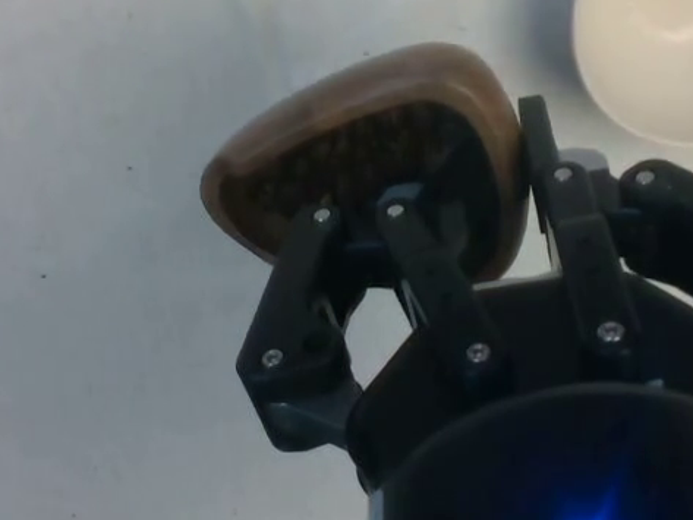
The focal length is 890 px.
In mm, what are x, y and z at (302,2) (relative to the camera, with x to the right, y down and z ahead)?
(-19, -114, 398)

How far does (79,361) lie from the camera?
514 millimetres

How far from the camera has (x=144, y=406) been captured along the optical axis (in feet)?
1.743

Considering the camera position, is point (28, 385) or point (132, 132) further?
point (28, 385)

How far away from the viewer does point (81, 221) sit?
0.464m

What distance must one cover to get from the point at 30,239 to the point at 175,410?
0.132 m

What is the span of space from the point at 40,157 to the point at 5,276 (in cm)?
7.7

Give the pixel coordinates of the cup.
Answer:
(359, 145)

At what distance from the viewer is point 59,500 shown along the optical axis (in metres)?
0.576

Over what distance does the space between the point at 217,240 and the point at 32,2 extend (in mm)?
140

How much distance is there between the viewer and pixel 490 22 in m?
0.398

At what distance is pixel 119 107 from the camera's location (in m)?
0.429

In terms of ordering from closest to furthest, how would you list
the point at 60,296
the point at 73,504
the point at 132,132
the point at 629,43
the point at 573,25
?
the point at 573,25 → the point at 629,43 → the point at 132,132 → the point at 60,296 → the point at 73,504

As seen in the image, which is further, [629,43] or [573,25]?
[629,43]

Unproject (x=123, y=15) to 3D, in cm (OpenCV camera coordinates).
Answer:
(-9.8, -10.9, 40.5)

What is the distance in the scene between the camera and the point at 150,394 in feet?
1.726

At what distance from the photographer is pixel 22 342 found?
508 mm

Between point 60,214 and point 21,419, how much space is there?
5.85 inches
